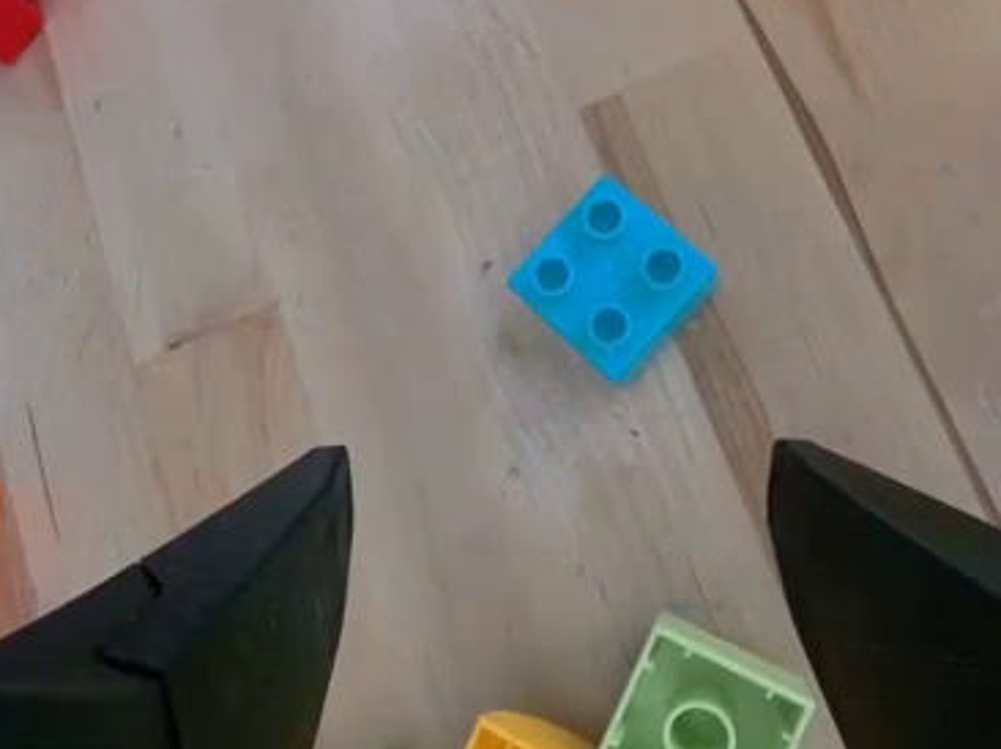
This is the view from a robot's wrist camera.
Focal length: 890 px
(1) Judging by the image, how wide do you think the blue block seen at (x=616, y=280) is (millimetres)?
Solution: Approximately 33 mm
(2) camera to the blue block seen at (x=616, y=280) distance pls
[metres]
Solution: Approximately 0.184 m
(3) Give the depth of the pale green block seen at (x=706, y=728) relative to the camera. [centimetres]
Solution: Approximately 16.8 cm
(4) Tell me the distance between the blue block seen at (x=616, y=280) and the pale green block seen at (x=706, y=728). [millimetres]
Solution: Approximately 89 mm
